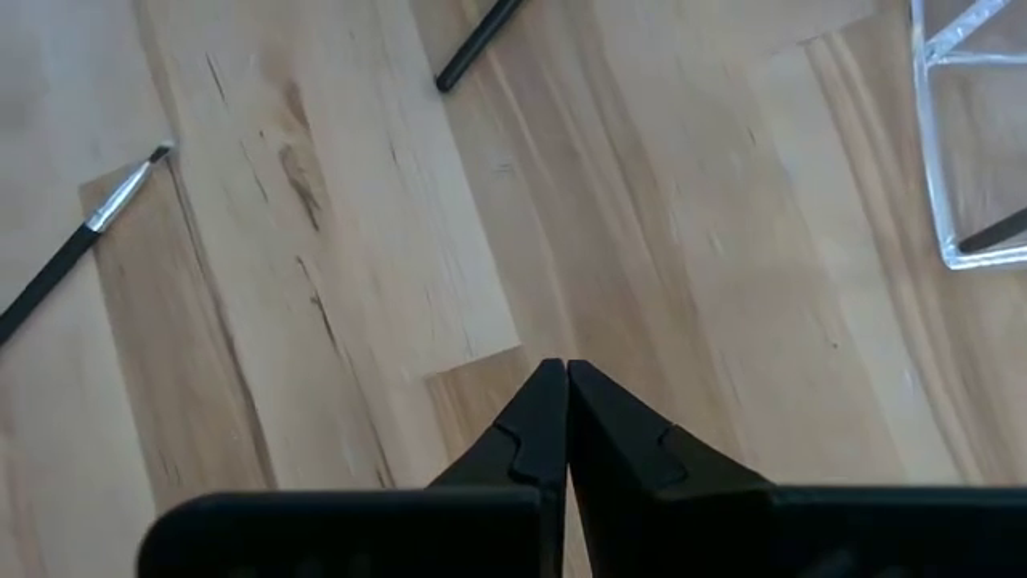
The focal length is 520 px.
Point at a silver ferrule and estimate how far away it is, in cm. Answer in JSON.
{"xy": [105, 214], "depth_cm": 17.5}
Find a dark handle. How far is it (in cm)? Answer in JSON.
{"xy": [84, 238], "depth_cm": 17.6}
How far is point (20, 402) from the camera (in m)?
0.176
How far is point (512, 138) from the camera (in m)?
0.158
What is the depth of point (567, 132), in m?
0.156
